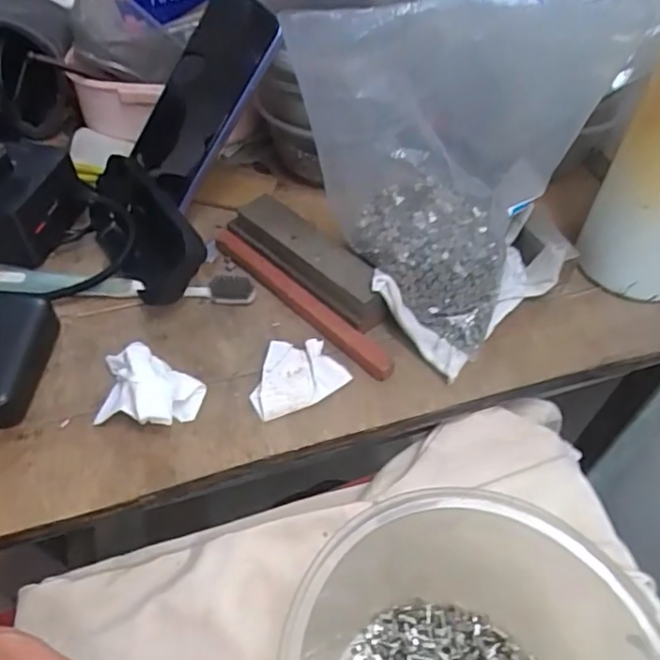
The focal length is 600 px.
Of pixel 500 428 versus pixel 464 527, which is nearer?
pixel 464 527

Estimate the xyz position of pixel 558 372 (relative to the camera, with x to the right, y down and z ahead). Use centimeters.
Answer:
(13.1, 2.4, 35.4)

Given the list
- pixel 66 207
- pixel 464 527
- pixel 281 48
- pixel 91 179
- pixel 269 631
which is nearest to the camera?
pixel 269 631

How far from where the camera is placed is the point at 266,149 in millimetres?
459

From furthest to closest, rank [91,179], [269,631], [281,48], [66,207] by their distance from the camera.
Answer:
[91,179]
[66,207]
[281,48]
[269,631]

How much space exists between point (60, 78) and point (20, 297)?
191 mm

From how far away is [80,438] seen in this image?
12.27 inches

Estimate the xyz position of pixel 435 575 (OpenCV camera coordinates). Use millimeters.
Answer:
(51, 120, 302)

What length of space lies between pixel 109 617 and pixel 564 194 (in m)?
0.414

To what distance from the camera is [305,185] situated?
447mm

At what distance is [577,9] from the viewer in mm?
390

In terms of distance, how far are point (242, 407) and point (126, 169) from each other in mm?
175

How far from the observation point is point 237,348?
35.2 cm

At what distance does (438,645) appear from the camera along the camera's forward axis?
11.17 inches

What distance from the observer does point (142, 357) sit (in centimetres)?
31.6

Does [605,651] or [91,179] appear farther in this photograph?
[91,179]

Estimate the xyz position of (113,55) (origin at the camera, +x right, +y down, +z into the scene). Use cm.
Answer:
(-15.4, -19.5, 41.6)

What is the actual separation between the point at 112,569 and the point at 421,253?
22.8cm

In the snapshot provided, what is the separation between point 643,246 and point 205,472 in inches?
10.91

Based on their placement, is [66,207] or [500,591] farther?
[66,207]

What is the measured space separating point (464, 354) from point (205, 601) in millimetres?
189

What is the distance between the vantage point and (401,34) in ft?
0.956

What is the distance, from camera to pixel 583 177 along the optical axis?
0.470 metres
